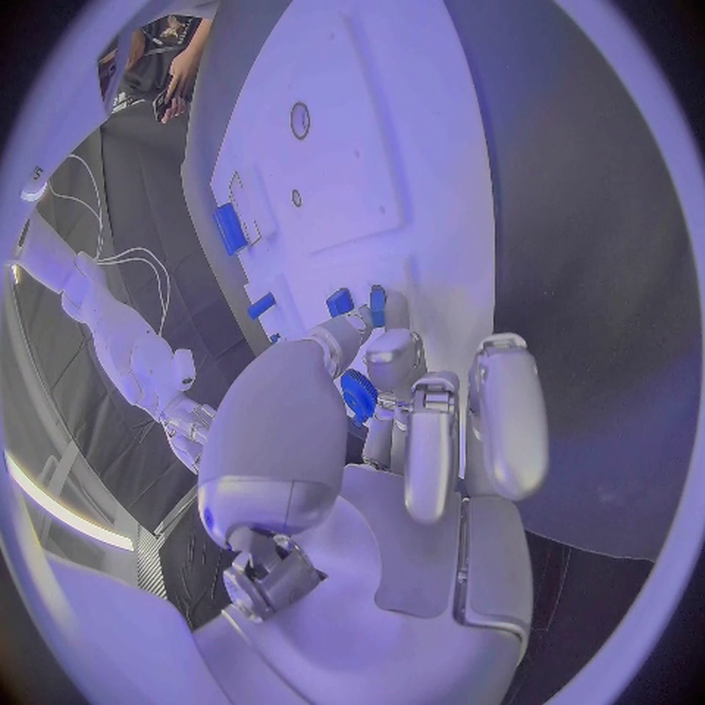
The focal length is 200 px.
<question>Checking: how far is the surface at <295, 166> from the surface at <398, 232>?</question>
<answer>9.6 centimeters</answer>
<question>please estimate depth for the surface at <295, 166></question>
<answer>12.6 centimeters</answer>
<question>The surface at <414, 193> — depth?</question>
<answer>9.3 centimeters</answer>
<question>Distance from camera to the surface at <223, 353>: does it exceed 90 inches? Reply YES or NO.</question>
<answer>NO</answer>
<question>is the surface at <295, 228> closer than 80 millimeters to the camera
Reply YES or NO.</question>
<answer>NO</answer>
